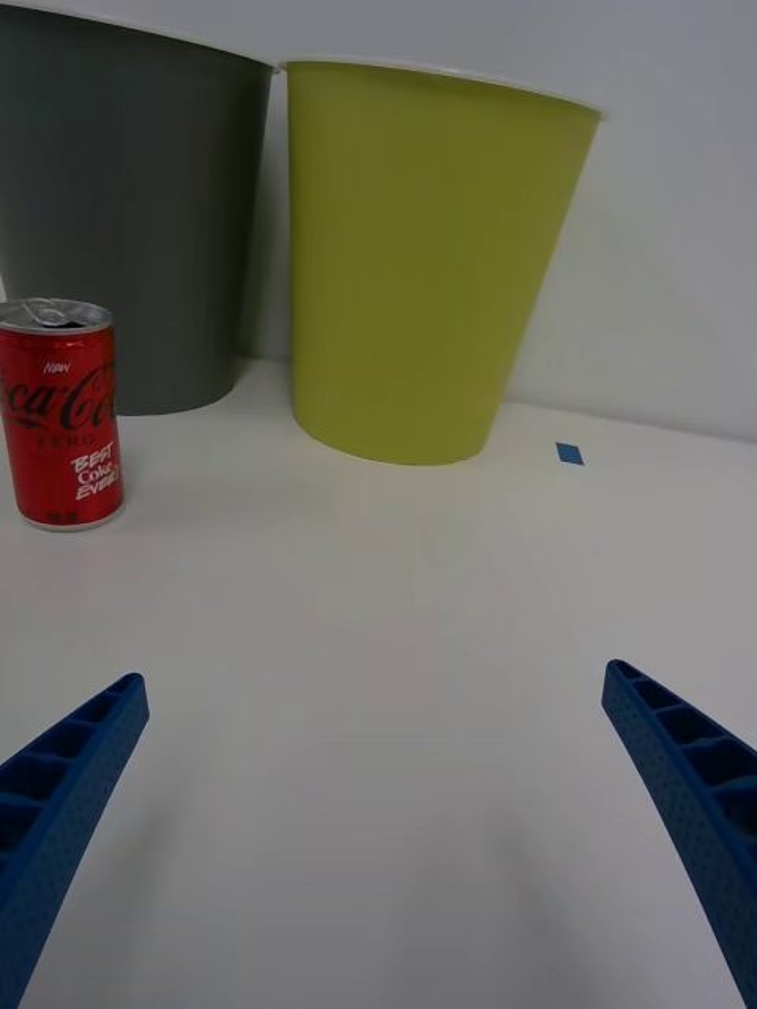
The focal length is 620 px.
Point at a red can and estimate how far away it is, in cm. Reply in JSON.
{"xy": [62, 415], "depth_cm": 28.0}
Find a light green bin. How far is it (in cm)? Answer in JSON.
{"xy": [426, 270], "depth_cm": 36.5}
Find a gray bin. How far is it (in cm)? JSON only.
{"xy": [128, 238], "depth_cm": 37.9}
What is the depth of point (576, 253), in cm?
52.7
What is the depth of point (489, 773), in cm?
22.7
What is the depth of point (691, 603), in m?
0.343
